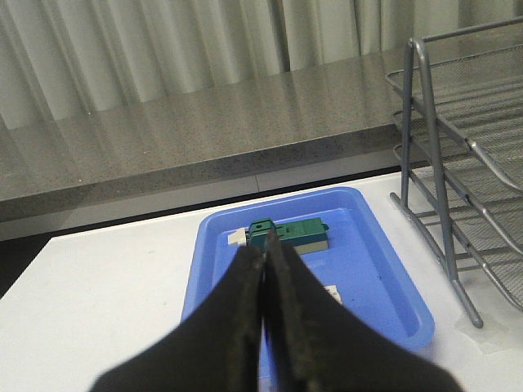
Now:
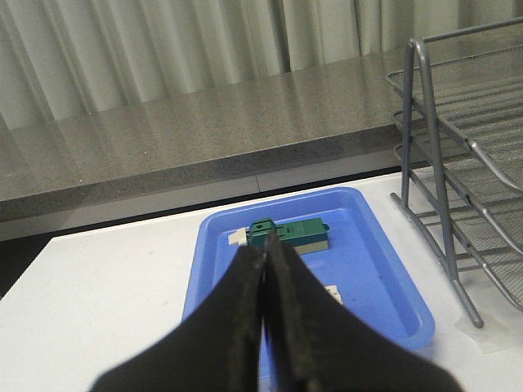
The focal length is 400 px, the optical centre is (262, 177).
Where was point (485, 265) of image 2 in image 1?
[484, 264]
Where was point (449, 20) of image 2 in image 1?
[449, 20]
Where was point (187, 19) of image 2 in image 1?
[187, 18]
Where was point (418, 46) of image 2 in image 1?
[418, 45]
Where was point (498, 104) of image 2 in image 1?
[498, 104]
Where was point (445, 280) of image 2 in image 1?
[445, 280]
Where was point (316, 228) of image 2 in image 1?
[316, 228]
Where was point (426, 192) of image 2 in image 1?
[426, 192]
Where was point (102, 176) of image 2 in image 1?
[101, 176]
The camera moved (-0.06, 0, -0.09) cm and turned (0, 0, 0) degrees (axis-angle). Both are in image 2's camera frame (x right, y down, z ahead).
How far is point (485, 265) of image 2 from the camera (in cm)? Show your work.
Same point in image 1: (484, 264)
Lens distortion: small
Corrected for the turn = (484, 264) rotated by (0, 0, 0) degrees = (484, 264)
Disparity in x = 484 - 485 = -1 px, too small to triangulate
Depth ≈ 37.9 cm
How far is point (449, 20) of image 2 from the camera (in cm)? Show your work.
Same point in image 1: (449, 20)
Lens distortion: small
Corrected for the turn = (449, 20) rotated by (0, 0, 0) degrees = (449, 20)
Disparity in x = 449 - 449 = 0 px, too small to triangulate
Depth ≈ 118.9 cm
